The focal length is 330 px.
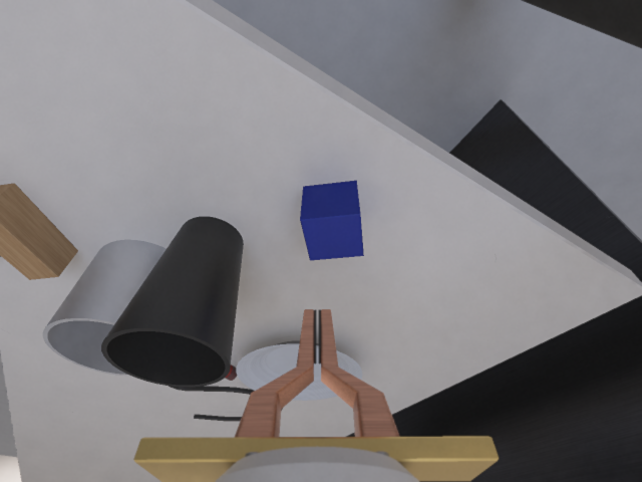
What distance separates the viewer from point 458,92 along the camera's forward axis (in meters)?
0.806

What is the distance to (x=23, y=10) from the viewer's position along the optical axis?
0.167 metres

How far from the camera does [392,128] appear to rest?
8.39 inches

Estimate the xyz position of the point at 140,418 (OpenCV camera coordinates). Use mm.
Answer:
(-310, 305, 573)

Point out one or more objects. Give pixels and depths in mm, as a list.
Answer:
- mug [100, 302]: 232 mm
- plate [284, 360]: 412 mm
- cup [183, 307]: 189 mm
- block [31, 237]: 247 mm
- cube [332, 220]: 209 mm

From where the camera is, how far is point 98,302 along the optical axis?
0.760ft

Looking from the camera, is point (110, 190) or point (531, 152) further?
point (531, 152)

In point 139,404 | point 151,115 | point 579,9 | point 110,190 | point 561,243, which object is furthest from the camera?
point 139,404

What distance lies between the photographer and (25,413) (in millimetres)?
564

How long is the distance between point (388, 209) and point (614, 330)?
40.9cm

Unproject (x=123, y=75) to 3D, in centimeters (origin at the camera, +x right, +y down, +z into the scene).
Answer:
(-11.2, -9.3, 18.8)

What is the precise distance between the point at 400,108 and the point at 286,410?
28.39 inches

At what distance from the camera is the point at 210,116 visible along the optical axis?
0.668 feet

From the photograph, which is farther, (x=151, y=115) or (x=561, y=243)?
(x=561, y=243)

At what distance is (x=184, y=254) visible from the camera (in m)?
0.222

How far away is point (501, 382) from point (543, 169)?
0.397 metres

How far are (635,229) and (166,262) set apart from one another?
1.442 meters

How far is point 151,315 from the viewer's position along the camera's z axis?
0.593 ft
